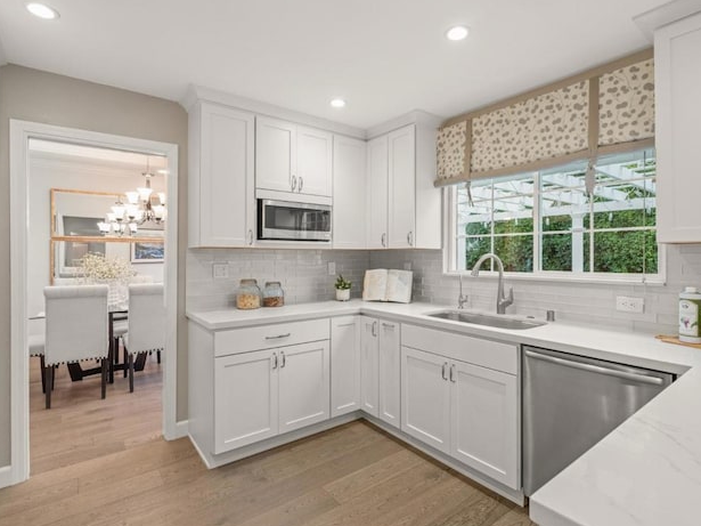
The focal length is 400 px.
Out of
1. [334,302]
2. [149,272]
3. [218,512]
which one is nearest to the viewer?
[218,512]

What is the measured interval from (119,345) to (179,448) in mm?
2652

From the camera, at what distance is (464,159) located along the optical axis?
119 inches

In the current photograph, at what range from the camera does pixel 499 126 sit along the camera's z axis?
2.79 metres

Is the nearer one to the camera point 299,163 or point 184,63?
point 184,63

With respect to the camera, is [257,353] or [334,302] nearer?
[257,353]

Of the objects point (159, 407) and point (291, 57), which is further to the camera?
point (159, 407)

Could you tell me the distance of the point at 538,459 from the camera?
2008 millimetres

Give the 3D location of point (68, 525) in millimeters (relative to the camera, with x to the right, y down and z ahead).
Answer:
(-1374, 1280, 1979)

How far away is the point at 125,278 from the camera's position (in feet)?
17.5

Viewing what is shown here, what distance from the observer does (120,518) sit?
202 centimetres

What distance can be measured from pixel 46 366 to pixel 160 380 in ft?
3.33

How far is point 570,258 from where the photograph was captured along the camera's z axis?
103 inches

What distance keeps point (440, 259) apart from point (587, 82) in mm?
1570

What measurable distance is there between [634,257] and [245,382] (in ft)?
8.06

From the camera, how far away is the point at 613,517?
62cm

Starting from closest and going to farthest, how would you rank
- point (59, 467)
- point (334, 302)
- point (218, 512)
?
point (218, 512) → point (59, 467) → point (334, 302)

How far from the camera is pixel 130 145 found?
2.67 m

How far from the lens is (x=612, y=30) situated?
1.93m

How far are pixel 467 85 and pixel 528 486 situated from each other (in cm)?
235

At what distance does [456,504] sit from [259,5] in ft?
8.54

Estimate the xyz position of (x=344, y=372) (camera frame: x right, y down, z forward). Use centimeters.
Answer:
(-4, 82, 301)

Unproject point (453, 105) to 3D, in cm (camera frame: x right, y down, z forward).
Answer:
(75, -116, 293)
